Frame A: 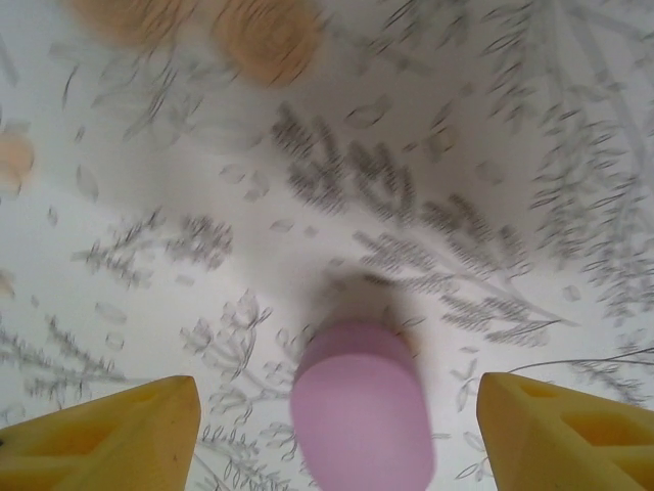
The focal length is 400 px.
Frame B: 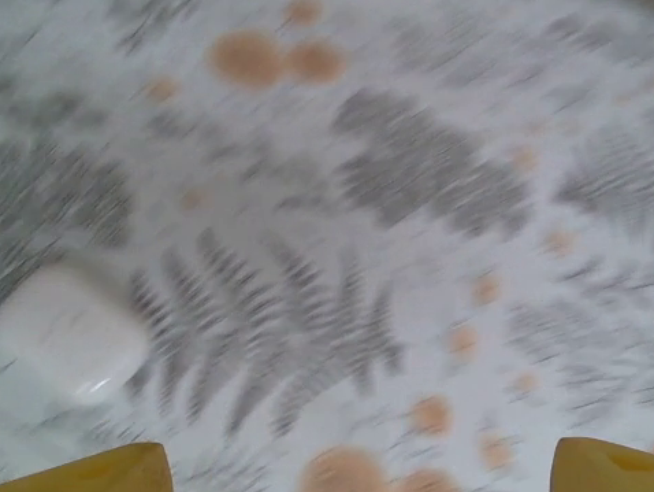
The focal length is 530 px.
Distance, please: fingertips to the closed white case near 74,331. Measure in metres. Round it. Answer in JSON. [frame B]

{"answer_m": 0.17}

